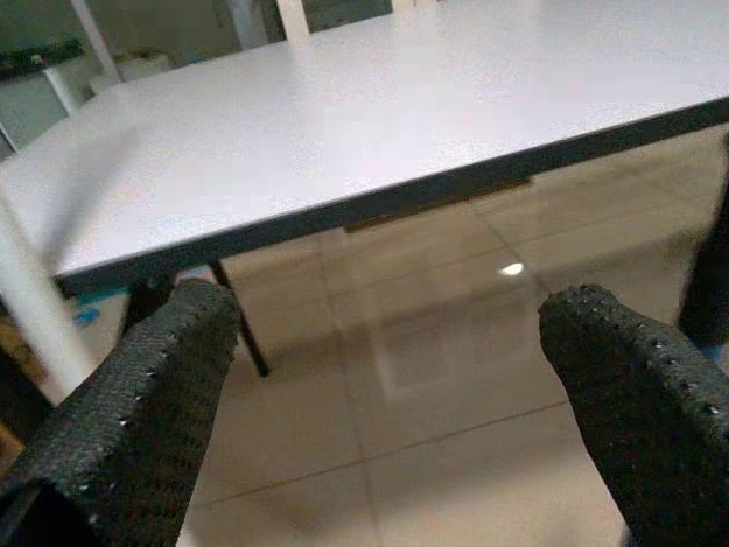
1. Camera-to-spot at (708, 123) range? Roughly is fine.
26 centimeters
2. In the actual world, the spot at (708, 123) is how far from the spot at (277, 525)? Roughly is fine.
88 centimeters
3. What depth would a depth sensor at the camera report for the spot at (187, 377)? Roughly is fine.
7 centimeters
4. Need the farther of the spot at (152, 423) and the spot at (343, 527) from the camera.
The spot at (343, 527)
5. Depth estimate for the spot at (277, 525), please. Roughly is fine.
85 centimeters
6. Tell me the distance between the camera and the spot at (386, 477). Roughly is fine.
89 centimeters
